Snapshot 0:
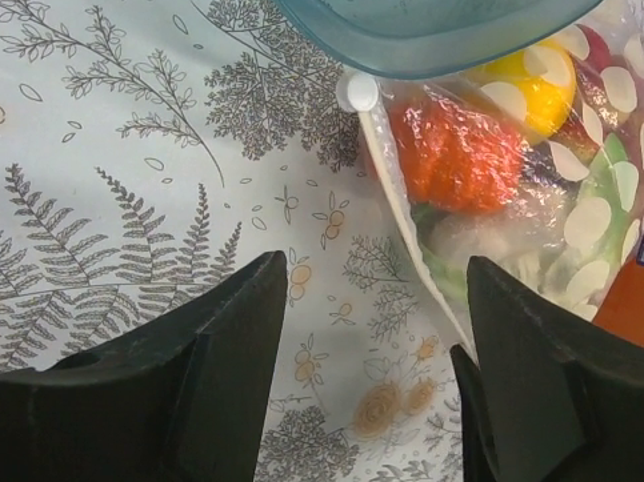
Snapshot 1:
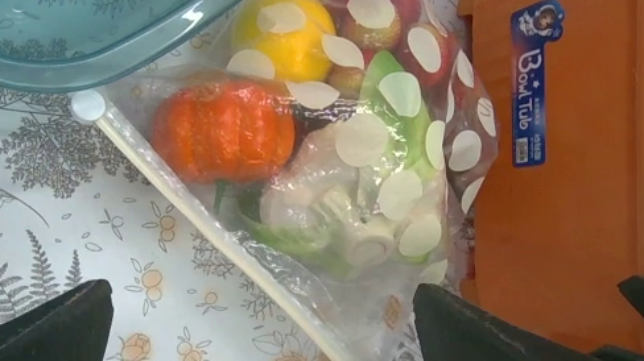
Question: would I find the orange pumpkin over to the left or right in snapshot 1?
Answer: left

